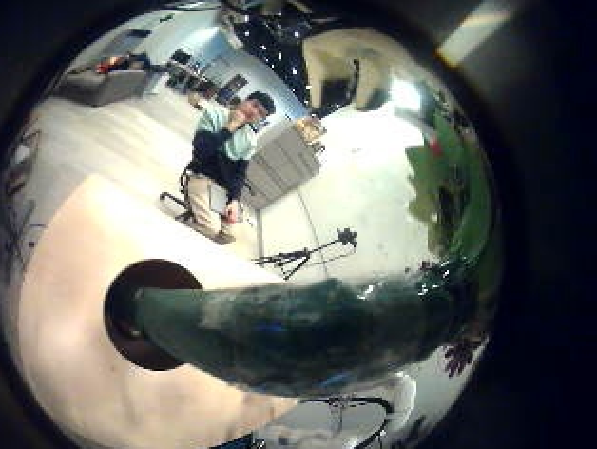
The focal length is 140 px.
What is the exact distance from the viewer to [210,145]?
2.197ft

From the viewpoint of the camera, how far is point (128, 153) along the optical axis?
680 mm

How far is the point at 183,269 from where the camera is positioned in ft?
0.32

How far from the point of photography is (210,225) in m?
0.69

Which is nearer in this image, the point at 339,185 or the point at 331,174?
the point at 339,185

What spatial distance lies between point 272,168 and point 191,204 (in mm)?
1532

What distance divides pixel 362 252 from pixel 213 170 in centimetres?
142.0

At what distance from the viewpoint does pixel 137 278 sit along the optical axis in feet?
0.23

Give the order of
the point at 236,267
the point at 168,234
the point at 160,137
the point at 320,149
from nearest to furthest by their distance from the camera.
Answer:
the point at 168,234
the point at 236,267
the point at 160,137
the point at 320,149

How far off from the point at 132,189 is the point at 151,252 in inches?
45.54

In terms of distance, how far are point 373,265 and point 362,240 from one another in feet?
0.87

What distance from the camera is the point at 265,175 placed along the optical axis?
2.10 m

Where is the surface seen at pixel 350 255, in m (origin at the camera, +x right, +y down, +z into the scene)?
(0.515, 0.282, 1.396)

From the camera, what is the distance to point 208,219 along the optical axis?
2.293 ft

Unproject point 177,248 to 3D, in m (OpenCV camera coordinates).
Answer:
(-0.359, 0.063, 0.321)

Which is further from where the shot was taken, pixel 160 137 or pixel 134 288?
pixel 160 137

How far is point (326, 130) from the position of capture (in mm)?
1978

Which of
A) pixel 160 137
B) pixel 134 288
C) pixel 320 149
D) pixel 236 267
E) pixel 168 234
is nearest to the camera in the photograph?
pixel 134 288

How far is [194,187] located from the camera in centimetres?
74.6

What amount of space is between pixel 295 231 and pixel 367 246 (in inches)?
34.82

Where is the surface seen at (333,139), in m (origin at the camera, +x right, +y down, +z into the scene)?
(0.743, -1.552, 2.576)

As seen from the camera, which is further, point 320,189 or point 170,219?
point 320,189

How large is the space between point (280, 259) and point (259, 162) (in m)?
1.47
